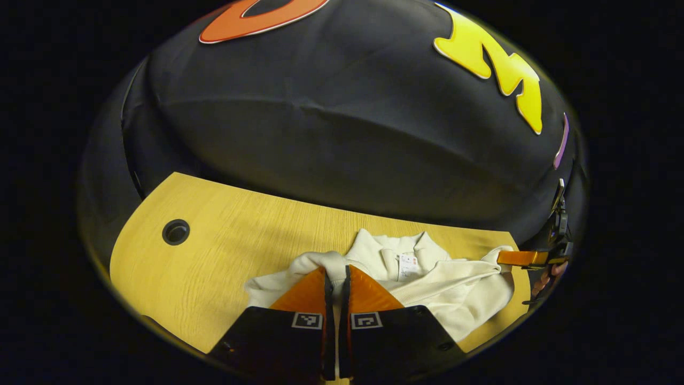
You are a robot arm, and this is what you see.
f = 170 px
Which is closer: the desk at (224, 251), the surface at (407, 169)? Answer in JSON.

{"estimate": "desk at (224, 251)"}

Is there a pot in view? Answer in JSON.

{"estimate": false}

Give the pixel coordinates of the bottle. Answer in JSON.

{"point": null}

